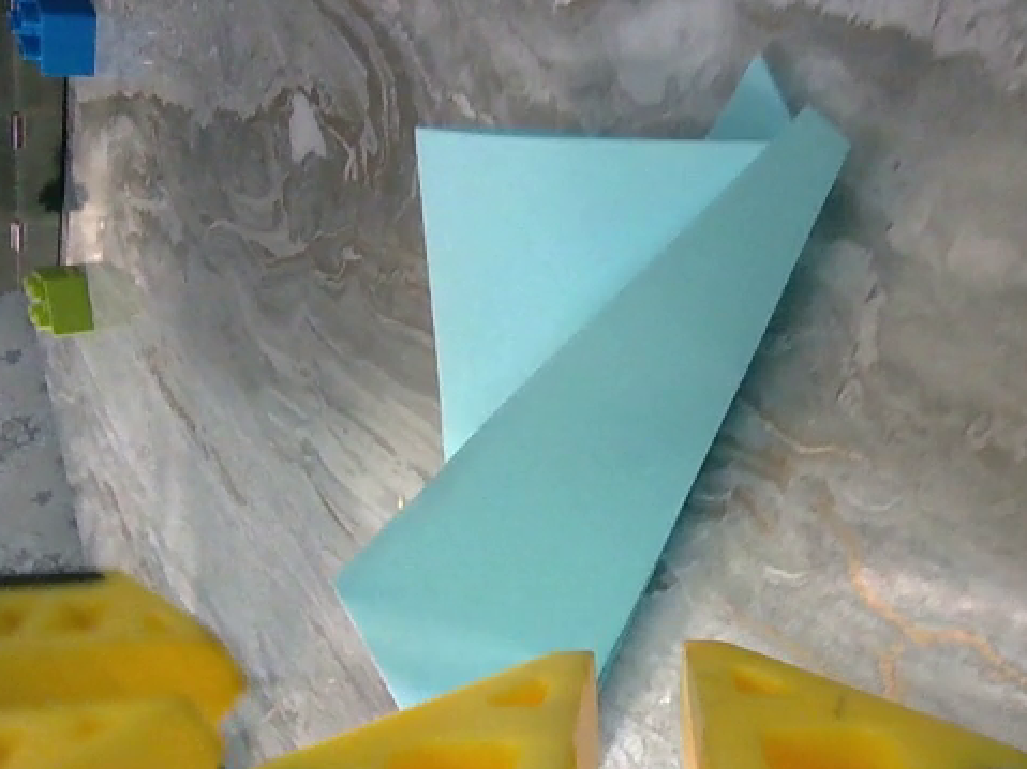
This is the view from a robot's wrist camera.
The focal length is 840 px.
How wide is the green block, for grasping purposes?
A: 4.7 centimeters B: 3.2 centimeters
B
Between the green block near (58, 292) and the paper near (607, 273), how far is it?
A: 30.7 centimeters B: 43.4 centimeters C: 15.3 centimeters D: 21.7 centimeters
B
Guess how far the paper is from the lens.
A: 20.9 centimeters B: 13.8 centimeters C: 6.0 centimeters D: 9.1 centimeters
B
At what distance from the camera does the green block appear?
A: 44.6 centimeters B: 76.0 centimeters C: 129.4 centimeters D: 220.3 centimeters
A
